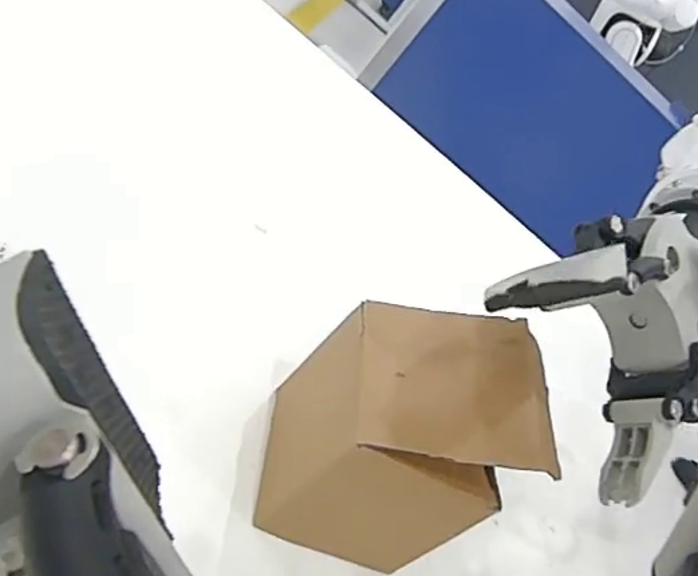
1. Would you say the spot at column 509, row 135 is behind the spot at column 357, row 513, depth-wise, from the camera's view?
Yes
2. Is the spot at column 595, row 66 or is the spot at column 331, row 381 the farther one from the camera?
The spot at column 595, row 66
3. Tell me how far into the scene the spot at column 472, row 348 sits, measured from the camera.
Approx. 0.297 m
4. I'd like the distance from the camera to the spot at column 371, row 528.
Approx. 0.287 m
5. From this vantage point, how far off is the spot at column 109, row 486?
Approx. 0.079 m
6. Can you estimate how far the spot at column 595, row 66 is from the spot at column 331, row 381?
Approx. 0.976 m
